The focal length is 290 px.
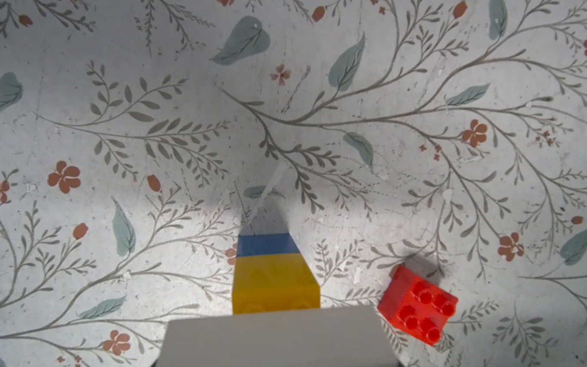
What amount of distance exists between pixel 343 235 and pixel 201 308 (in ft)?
0.319

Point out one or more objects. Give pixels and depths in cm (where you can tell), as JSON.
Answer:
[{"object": "blue brick", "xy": [266, 243], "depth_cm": 15.9}, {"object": "white oblong brick", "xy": [275, 366]}, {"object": "yellow brick", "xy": [275, 288], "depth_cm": 11.3}]

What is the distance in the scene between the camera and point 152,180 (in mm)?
162

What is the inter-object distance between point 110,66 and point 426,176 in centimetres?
19.3

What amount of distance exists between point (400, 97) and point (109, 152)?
0.562ft

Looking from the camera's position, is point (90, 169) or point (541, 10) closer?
point (90, 169)

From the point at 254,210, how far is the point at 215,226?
2.5 cm

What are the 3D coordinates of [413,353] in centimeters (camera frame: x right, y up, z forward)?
(8.0, -10.8, 19.8)

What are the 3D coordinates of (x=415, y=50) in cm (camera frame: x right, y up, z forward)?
(7.1, 7.2, 18.3)

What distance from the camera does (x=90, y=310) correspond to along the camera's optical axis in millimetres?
161

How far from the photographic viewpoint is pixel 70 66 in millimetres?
152

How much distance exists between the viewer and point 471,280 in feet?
0.657

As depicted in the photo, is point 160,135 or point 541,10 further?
point 541,10

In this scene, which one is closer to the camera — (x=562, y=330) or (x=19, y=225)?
(x=19, y=225)

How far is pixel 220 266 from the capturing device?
0.565ft

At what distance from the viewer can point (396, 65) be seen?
181mm

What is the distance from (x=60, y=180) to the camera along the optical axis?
0.506 ft

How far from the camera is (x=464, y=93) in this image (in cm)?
18.9
